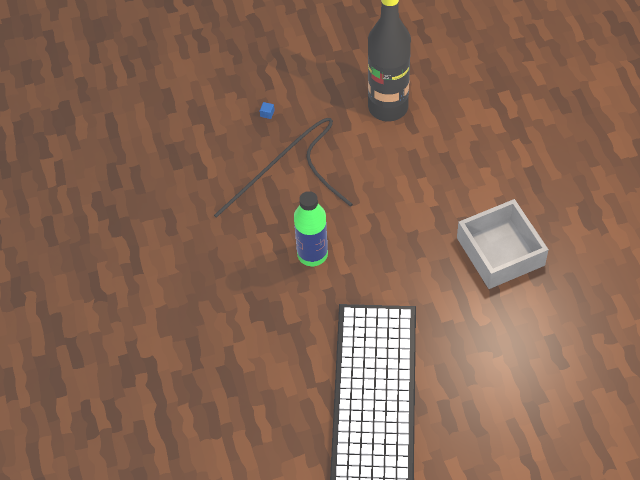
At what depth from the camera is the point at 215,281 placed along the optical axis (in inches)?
85.01

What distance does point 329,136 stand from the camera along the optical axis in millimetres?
2323

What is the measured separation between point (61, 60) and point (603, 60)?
105.6 cm

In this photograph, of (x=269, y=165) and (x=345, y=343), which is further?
(x=269, y=165)

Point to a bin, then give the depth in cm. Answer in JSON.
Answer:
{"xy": [502, 243], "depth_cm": 217.8}

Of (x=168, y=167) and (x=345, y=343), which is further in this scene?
(x=168, y=167)

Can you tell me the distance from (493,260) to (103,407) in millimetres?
707

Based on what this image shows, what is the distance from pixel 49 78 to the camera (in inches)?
95.48

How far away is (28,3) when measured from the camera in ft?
8.322

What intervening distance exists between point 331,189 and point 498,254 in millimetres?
323

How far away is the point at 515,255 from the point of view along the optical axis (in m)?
2.163

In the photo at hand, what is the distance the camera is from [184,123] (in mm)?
2352

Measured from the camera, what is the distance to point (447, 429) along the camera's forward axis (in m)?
1.993

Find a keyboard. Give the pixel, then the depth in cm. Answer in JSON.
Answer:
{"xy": [374, 393], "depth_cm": 201.7}

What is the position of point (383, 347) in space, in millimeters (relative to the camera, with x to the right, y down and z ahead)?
(105, 178, 2060)

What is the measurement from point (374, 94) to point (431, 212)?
24.9 centimetres

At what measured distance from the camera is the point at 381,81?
2246mm

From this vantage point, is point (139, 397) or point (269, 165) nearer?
point (139, 397)

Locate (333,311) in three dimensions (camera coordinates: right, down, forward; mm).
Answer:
(23, 122, 2119)
